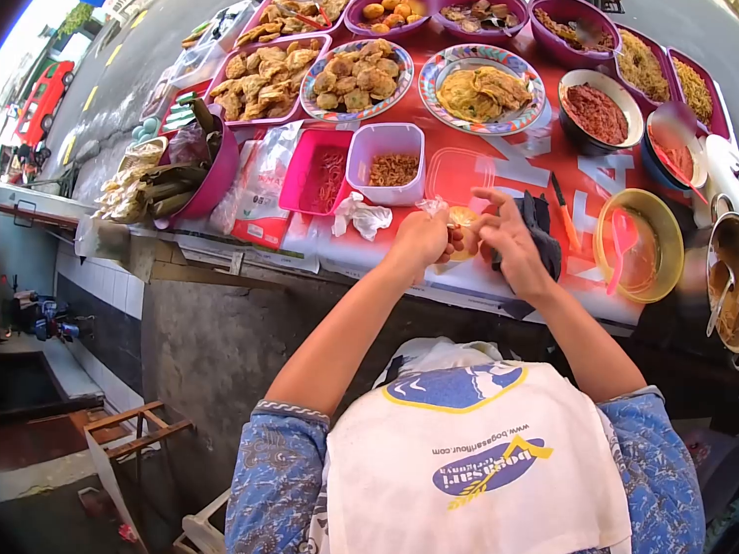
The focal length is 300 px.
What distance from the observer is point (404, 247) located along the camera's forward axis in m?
0.304

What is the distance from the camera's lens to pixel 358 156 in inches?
18.90

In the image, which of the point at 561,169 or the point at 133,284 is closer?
the point at 561,169

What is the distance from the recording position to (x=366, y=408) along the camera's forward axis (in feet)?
0.825

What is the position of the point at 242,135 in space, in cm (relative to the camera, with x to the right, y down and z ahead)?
(-31.8, -34.1, 63.6)

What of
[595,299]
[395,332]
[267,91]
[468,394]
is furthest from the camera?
[395,332]

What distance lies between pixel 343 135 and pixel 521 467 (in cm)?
59.7

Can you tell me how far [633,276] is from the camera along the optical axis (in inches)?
15.86

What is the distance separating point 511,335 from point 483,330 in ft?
0.377

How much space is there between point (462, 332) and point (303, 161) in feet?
2.945

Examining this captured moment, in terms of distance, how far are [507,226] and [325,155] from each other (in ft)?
1.323

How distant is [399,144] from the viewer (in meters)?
0.500

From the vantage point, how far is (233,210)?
599mm

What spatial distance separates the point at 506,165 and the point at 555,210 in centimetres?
12.1

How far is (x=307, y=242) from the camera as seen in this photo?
0.572 meters

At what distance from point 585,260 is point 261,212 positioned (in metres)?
0.625

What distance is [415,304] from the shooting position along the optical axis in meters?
1.197

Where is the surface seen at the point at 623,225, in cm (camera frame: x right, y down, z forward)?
(43.5, -9.4, 38.3)

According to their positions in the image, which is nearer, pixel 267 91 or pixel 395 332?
pixel 267 91

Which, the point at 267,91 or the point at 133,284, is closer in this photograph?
the point at 267,91

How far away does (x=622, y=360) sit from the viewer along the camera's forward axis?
0.243m

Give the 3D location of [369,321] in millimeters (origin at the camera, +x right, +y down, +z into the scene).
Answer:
(0, 44, 298)

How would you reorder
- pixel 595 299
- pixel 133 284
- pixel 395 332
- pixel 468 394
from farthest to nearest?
pixel 133 284 → pixel 395 332 → pixel 595 299 → pixel 468 394
